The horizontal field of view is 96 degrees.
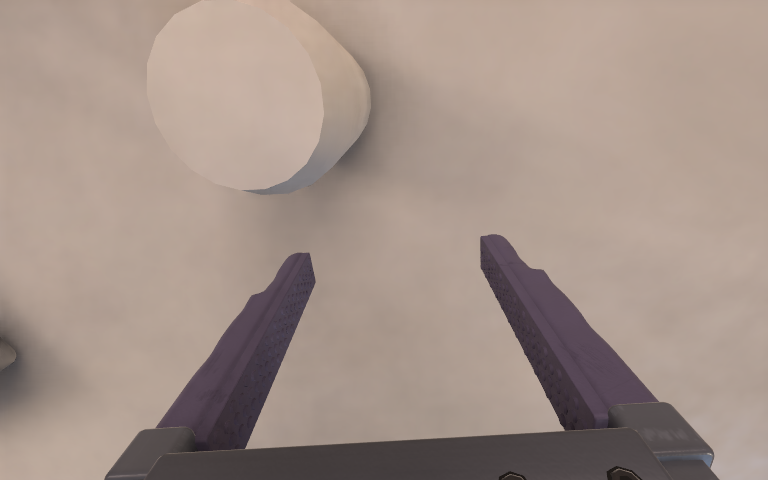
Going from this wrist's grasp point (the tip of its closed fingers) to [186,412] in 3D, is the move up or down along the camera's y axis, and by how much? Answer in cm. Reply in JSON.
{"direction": "down", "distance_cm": 3.1}

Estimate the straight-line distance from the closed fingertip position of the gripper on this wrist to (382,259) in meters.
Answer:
0.105

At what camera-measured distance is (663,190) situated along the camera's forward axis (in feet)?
0.808

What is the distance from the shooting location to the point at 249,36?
0.335ft

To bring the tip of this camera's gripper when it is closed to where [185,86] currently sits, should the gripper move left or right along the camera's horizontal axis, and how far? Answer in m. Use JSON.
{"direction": "left", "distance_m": 0.067}

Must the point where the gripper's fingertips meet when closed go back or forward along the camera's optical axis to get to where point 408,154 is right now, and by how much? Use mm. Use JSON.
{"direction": "forward", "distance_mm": 73}

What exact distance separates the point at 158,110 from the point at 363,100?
0.307ft

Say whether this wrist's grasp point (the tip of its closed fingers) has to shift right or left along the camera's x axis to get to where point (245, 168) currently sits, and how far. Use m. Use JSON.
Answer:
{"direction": "left", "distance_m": 0.052}

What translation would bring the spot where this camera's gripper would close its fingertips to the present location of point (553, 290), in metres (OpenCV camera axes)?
(0.049, 0.007, -0.056)

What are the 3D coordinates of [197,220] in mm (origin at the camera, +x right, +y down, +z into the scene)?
(-142, -15, 264)

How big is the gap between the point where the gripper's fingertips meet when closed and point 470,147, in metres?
0.115

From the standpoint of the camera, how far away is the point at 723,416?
325 mm

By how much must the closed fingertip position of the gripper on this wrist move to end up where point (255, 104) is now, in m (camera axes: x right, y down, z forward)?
(-0.046, -0.052, -0.059)

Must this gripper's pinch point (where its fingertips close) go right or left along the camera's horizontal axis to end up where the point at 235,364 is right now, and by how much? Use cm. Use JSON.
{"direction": "left", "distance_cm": 4.7}

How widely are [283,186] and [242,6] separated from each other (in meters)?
0.054

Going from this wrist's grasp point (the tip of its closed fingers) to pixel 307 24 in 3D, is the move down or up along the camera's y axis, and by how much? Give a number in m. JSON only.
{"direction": "up", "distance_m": 0.079}

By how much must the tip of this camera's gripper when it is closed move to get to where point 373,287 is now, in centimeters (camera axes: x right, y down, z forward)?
(-1.4, 2.9, 11.5)

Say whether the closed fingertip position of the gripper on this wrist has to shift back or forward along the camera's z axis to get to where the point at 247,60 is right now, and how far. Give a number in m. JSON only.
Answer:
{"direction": "back", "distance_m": 0.063}

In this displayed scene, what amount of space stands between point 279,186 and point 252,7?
0.175ft

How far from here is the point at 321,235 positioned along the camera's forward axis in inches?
10.48
